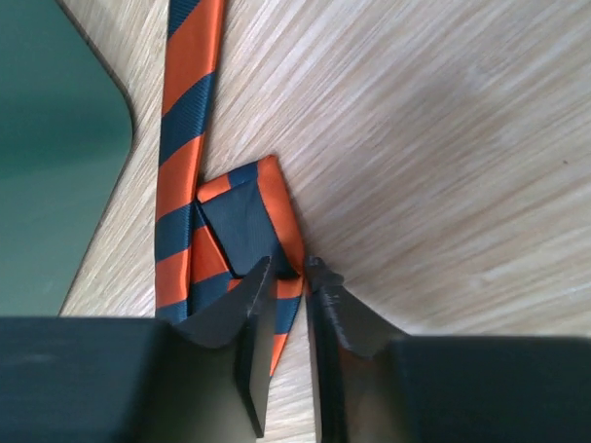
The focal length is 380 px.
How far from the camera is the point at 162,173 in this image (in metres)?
0.172

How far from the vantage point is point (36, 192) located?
0.170m

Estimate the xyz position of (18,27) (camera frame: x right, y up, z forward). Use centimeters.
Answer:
(-11.9, 8.3, 16.3)

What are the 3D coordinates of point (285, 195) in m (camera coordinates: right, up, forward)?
(-0.004, 0.010, 0.145)

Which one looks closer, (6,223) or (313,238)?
(313,238)

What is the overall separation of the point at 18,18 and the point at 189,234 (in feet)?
0.394

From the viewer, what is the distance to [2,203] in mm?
160

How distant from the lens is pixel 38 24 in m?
0.173

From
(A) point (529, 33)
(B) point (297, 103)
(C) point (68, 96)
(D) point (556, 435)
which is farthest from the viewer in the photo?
(C) point (68, 96)

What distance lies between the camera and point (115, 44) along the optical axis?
0.595 ft

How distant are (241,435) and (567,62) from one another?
0.362ft

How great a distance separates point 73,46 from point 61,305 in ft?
0.735

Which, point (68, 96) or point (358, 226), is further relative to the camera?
point (68, 96)

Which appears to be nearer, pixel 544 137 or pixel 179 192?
pixel 544 137

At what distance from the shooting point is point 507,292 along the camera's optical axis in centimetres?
11.1

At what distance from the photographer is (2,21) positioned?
159 millimetres

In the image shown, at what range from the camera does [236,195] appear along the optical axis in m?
0.155

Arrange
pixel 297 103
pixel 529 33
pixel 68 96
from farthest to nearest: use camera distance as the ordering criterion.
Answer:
pixel 68 96, pixel 297 103, pixel 529 33

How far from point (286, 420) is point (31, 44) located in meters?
0.209

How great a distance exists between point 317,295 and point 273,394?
0.366ft

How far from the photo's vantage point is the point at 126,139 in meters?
0.187

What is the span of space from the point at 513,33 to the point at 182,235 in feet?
0.462

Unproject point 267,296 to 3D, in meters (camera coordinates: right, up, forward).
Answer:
(-0.007, -0.020, 0.101)
